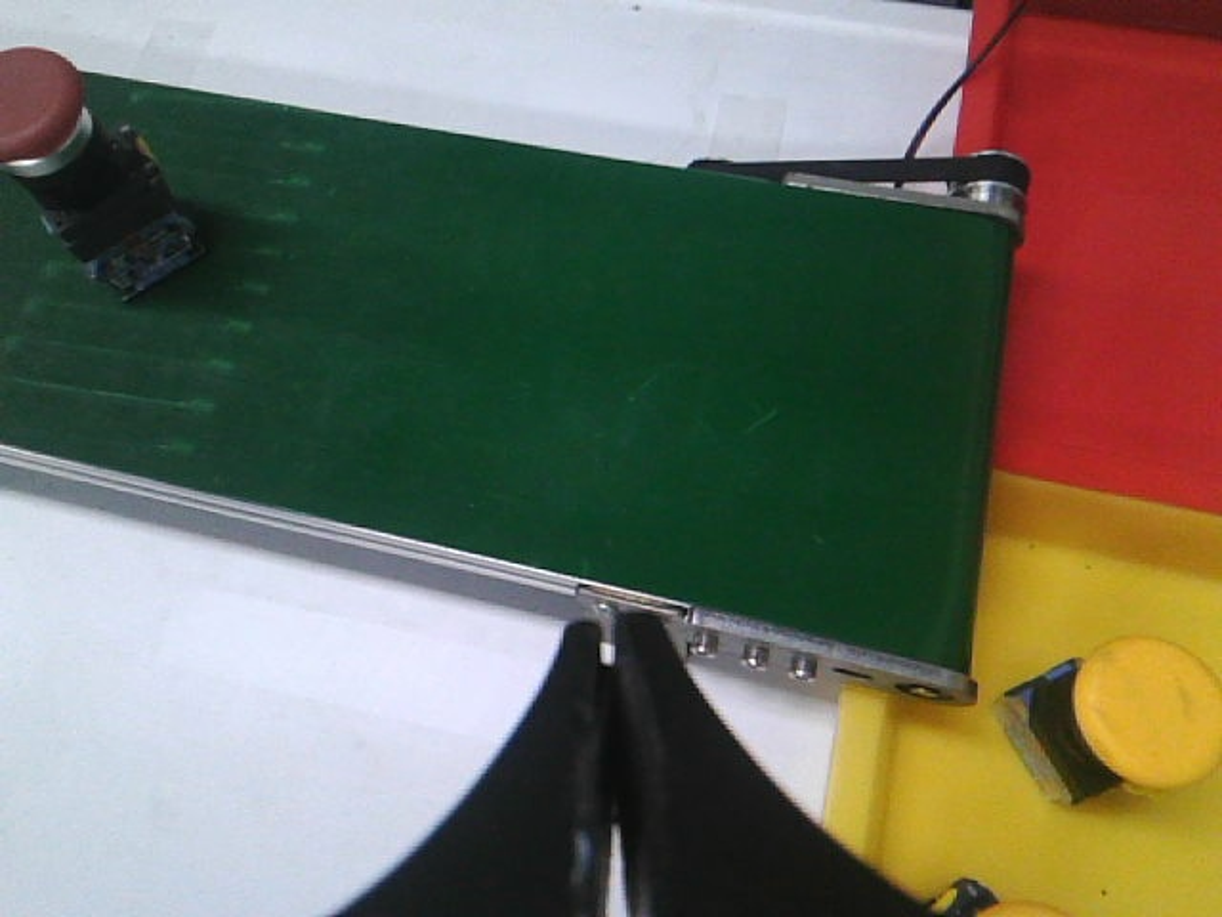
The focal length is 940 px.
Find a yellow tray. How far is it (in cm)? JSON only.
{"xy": [1068, 593], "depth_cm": 32.8}
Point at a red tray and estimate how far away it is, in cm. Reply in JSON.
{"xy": [1127, 251], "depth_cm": 37.9}
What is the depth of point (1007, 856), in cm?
30.0
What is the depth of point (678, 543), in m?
0.275
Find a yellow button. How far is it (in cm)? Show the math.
Position in the image: (1127, 717)
Endpoints: (1102, 649), (1123, 787)
Span in the image = √((1123 − 1102)² + (787 − 649)²) = 140 px
Actual span ≈ 3.5 cm
Depth = focal length × actual span / span in the image = 940 × 3.5 / 140 = 23.5 cm
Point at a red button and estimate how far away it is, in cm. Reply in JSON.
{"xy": [75, 165], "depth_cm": 27.0}
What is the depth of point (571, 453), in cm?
28.8
